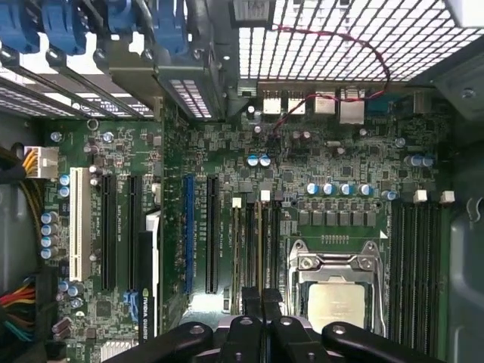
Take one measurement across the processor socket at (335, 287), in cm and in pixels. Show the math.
Actual span ≈ 7.4 cm
Endpoints: (287, 287), (383, 288)
Apparent span = √((383 − 287)² + (288 − 287)²) = 96 px
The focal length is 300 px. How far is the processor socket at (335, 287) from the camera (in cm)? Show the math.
Distance from the camera = focal length × actual span / apparent span = 300 × 7.4 / 96 = 23.1 cm
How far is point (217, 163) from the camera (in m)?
0.235
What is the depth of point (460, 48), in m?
0.147
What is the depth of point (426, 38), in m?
0.137
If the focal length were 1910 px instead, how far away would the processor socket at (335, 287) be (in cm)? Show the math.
Distance from the camera = focal length × actual span / apparent span = 1910 × 7.4 / 96 = 147.2 cm
